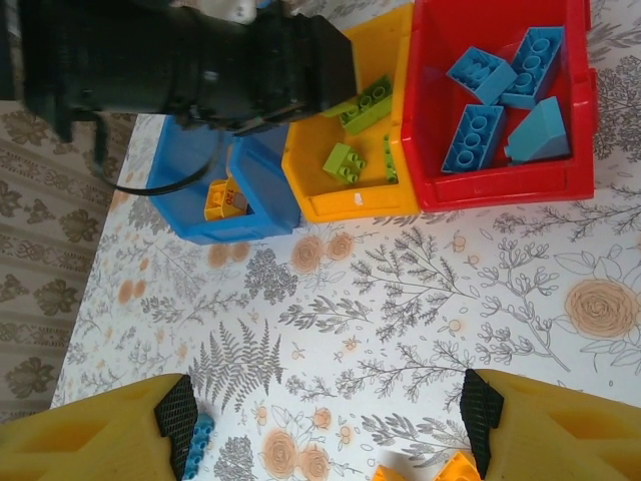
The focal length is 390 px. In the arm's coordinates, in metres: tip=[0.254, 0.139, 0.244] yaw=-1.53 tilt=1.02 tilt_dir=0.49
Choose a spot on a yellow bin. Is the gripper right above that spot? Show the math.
Yellow bin: at (379, 40)
Spot straight below the gripper: (523, 406)
Offset right in the image ≈ -0.045 m
Offset up in the image ≈ 0.322 m
Image right, in the arm's axes = (cos(yaw), sin(yaw)) = (cos(-1.53), sin(-1.53)) = (0.041, -0.999)
Image up, in the arm's axes = (-sin(yaw), cos(yaw)) = (0.999, 0.041)
Move = offset right × image right + offset up × image up = -0.045 × (0.041, -0.999) + 0.322 × (0.999, 0.041) = (0.320, 0.058) m
New position = tip + move = (0.254, 0.139) + (0.320, 0.058) = (0.574, 0.197) m
Length of the move = √(0.320² + 0.058²) = 0.325 m
Lined up (within 0.02 m)? 0.325 ≥ 0.02, so no
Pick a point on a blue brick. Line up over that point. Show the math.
Blue brick: at (482, 125)
Spot straight below the gripper: (523, 406)
Offset right in the image ≈ 0.019 m (measured parallel to the ground, though from here the point appears left of the landing spot)
Offset up in the image ≈ 0.217 m
Image right, in the arm's axes = (cos(yaw), sin(yaw)) = (cos(-1.53), sin(-1.53)) = (0.041, -0.999)
Image up, in the arm's axes = (-sin(yaw), cos(yaw)) = (0.999, 0.041)
Move = offset right × image right + offset up × image up = 0.019 × (0.041, -0.999) + 0.217 × (0.999, 0.041) = (0.218, -0.010) m
New position = tip + move = (0.254, 0.139) + (0.218, -0.010) = (0.472, 0.129) m
Length of the move = √(0.218² + (-0.010)²) = 0.218 m
Already lined up (within 0.02 m)? 0.218 ≥ 0.02, so no
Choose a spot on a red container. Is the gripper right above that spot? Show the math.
Red container: at (448, 25)
Spot straight below the gripper: (523, 406)
Offset right in the image ≈ 0.017 m (measured parallel to the ground, though from here the point appears left of the landing spot)
Offset up in the image ≈ 0.309 m
Image right, in the arm's axes = (cos(yaw), sin(yaw)) = (cos(-1.53), sin(-1.53)) = (0.041, -0.999)
Image up, in the arm's axes = (-sin(yaw), cos(yaw)) = (0.999, 0.041)
Move = offset right × image right + offset up × image up = 0.017 × (0.041, -0.999) + 0.309 × (0.999, 0.041) = (0.309, -0.004) m
New position = tip + move = (0.254, 0.139) + (0.309, -0.004) = (0.563, 0.135) m
Length of the move = √(0.309² + (-0.004)²) = 0.309 m
Lined up (within 0.02 m)? 0.309 ≥ 0.02, so no
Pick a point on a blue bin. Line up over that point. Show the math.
Blue bin: at (183, 150)
Spot straight below the gripper: (523, 406)
Offset right in the image ≈ -0.300 m
Offset up in the image ≈ 0.295 m
Image right, in the arm's axes = (cos(yaw), sin(yaw)) = (cos(-1.53), sin(-1.53)) = (0.041, -0.999)
Image up, in the arm's axes = (-sin(yaw), cos(yaw)) = (0.999, 0.041)
Move = offset right × image right + offset up × image up = -0.300 × (0.041, -0.999) + 0.295 × (0.999, 0.041) = (0.282, 0.312) m
New position = tip + move = (0.254, 0.139) + (0.282, 0.312) = (0.536, 0.451) m
Length of the move = √(0.282² + 0.312²) = 0.421 m
Already lined up (within 0.02 m)? 0.421 ≥ 0.02, so no
